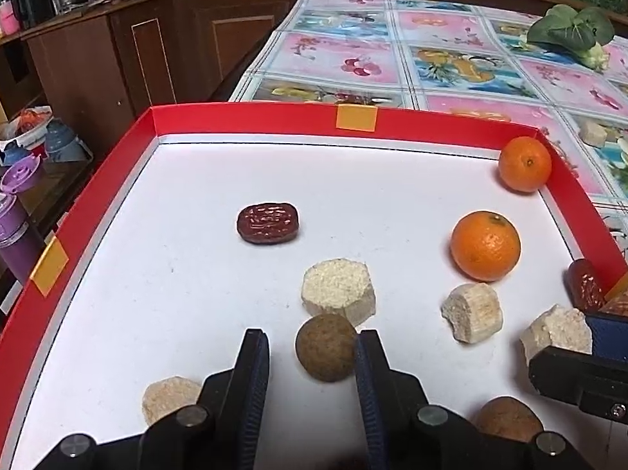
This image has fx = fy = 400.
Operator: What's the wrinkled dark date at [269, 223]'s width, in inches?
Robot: about 0.7 in
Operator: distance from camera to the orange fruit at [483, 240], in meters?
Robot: about 0.154 m
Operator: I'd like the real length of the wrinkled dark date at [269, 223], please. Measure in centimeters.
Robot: about 2.8 cm
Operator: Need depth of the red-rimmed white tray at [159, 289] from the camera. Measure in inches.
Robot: about 6.4 in
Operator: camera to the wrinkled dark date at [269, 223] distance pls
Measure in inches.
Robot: about 6.9 in
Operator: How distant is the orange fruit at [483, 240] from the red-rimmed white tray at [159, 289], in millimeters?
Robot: about 140 mm
